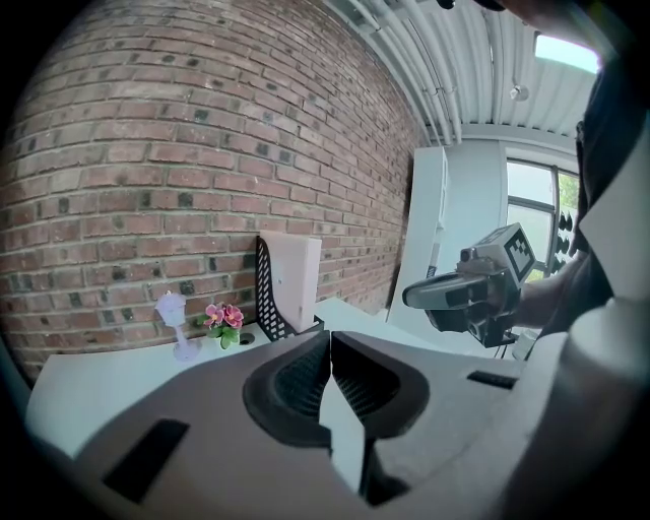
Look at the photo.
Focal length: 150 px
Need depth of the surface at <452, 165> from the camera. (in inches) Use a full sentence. The range from the camera to the surface at <452, 165> is 63.1 in.
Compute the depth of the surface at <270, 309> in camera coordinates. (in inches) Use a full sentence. In this image, the depth of the surface at <270, 309> is roughly 16.2 in.
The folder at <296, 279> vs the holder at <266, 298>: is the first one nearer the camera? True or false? True.
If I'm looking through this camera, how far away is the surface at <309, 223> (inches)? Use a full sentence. The surface at <309, 223> has a depth from the camera of 23.3 in.
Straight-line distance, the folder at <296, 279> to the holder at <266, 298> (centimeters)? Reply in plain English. Straight-line distance, the folder at <296, 279> to the holder at <266, 298>: 16.8 cm.
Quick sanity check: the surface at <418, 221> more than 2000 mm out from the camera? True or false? False.
